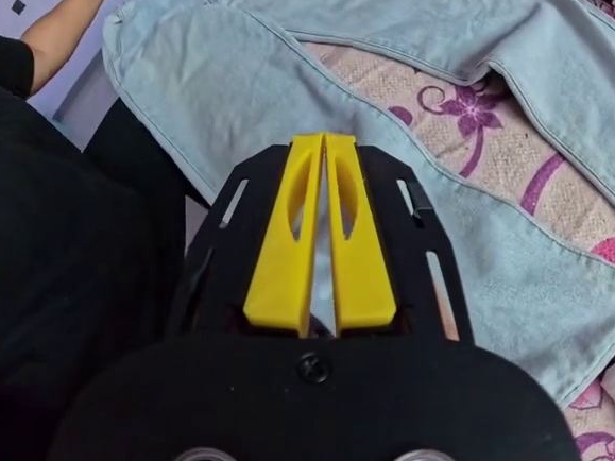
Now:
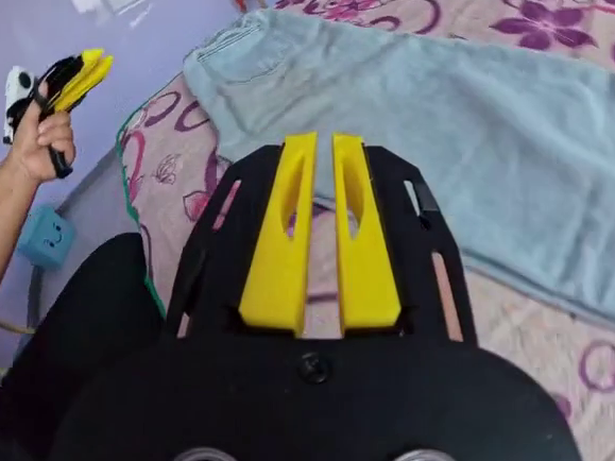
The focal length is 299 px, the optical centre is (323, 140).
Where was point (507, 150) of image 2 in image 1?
out of view
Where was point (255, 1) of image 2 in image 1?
out of view
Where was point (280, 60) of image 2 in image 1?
out of view
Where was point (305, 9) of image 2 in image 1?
out of view
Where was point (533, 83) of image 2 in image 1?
out of view
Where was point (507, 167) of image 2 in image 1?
out of view
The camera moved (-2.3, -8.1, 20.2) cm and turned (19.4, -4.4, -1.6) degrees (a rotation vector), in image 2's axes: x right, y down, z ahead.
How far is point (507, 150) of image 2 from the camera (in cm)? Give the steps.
In image 1: out of view, so can't triangulate
Depth ≈ 22.4 cm
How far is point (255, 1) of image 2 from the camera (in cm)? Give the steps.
In image 1: out of view, so can't triangulate
Depth ≈ 205.3 cm
